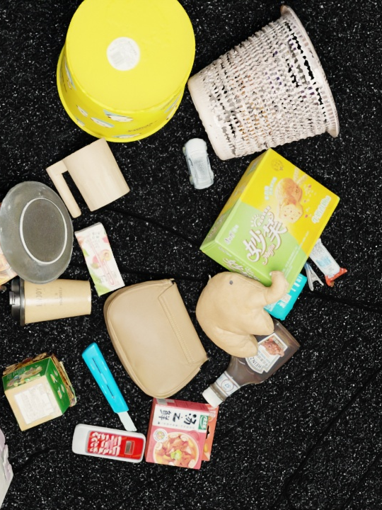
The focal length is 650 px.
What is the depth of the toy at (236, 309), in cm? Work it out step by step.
Edges: (200, 293), (286, 293)
Physical size across the view ≈ 14.5 cm
Size in pixels = 286 − 200 = 86 px
Depth = focal length × physical size ÷ size in pixels = 650 × 14.5 ÷ 86 = 109.6 cm
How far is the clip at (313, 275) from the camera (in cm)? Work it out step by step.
Edges: (306, 262), (322, 285)
Physical size across the view ≈ 5.2 cm
Size in pixels = √((322 − 306)² + (285 − 262)²) = 28 px
Depth = focal length × physical size ÷ size in pixels = 650 × 5.2 ÷ 28 = 120.7 cm
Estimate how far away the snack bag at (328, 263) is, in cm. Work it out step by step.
Edges: (316, 240), (344, 273)
Physical size across the view ≈ 7.9 cm
Size in pixels = √((344 − 316)² + (273 − 240)²) = 43 px
Depth = focal length × physical size ÷ size in pixels = 650 × 7.9 ÷ 43 = 119.4 cm
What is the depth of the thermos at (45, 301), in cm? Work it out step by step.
Edges: (9, 301), (91, 301)
Physical size across the view ≈ 14.6 cm
Size in pixels = 91 − 9 = 82 px
Depth = focal length × physical size ÷ size in pixels = 650 × 14.6 ÷ 82 = 115.7 cm
